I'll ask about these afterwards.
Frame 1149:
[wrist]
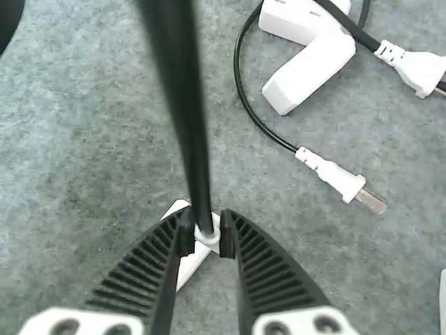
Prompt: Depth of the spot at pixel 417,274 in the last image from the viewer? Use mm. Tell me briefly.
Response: Depth: 168 millimeters.

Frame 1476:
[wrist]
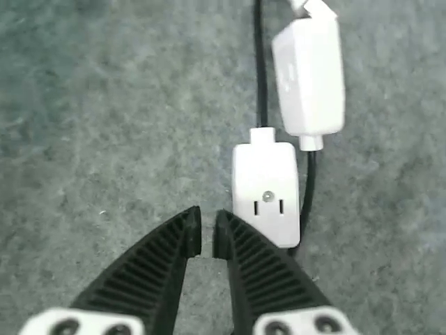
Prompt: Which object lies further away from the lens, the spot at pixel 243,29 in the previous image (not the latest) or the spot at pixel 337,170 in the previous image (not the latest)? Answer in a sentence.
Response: The spot at pixel 243,29 in the previous image (not the latest) is the farther one.

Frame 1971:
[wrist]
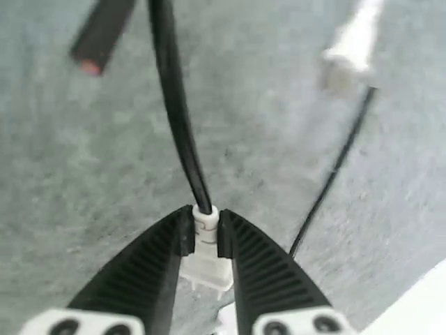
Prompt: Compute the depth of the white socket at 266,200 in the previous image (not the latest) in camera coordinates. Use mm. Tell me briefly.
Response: Roughly 151 millimeters from the viewpoint.

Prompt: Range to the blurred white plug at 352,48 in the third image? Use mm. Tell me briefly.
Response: Depth: 202 millimeters.

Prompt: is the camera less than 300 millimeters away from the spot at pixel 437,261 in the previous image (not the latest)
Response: yes

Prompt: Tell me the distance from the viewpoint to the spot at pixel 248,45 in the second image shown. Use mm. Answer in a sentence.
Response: I'd estimate 162 millimeters.

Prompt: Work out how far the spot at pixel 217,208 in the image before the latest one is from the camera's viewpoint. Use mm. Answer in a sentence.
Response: Its depth is about 167 millimeters.

